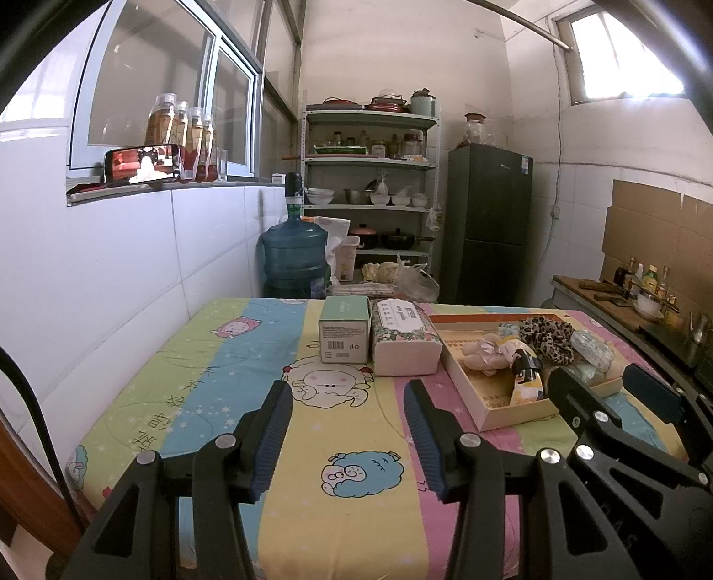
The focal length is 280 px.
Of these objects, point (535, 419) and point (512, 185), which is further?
point (512, 185)

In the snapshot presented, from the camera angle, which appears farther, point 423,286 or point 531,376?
point 423,286

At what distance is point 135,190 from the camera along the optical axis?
1.049 ft

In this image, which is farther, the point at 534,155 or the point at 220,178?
the point at 534,155

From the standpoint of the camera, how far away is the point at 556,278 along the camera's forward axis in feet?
3.74

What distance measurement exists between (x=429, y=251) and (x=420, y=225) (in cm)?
29.1

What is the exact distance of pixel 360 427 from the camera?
0.27 meters

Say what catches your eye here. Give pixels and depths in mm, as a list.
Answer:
- patterned tablecloth [216,392]: 299 mm

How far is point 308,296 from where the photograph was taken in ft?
3.66

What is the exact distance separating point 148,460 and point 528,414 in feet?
1.09

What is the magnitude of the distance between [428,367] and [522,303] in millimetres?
2251

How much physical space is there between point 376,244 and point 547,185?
1511 millimetres

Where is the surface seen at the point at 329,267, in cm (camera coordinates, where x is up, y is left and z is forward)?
(11.5, 13.5, 142.1)

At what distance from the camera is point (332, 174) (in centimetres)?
215.8

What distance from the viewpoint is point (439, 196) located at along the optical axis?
7.269 ft

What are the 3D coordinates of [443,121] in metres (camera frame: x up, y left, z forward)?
(1.498, -0.765, 2.070)

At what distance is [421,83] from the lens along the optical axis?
1.95 metres

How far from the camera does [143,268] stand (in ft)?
1.19
